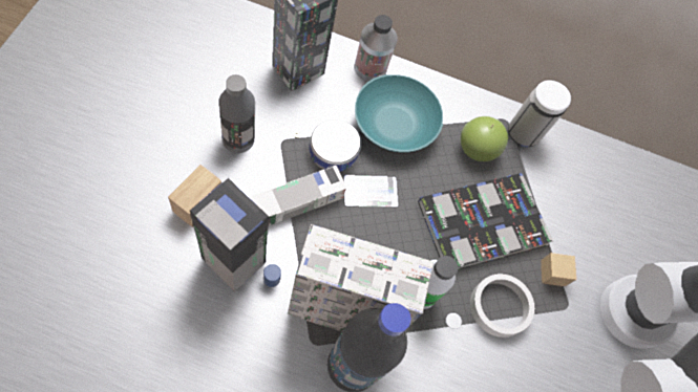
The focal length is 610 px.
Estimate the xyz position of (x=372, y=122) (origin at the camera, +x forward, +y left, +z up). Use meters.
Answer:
(1.068, -0.040, 0.129)

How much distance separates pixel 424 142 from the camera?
1.042 meters

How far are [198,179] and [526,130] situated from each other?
0.547m

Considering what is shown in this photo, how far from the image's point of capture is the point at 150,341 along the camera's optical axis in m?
0.872

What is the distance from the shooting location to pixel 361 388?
0.840m

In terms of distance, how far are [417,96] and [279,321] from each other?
457 mm

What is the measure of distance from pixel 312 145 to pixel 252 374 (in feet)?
1.210

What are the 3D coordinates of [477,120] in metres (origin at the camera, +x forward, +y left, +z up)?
(1.029, -0.212, 0.126)

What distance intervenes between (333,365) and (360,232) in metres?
0.233

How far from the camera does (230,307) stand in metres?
0.908

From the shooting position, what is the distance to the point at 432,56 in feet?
4.795

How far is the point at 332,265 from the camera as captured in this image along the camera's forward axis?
741 millimetres

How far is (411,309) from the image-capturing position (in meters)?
0.732

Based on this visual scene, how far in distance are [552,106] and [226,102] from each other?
1.672 ft

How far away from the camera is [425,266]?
2.483 ft

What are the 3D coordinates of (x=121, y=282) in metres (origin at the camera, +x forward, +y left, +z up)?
(0.900, 0.338, -0.129)

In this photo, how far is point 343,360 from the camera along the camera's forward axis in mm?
752
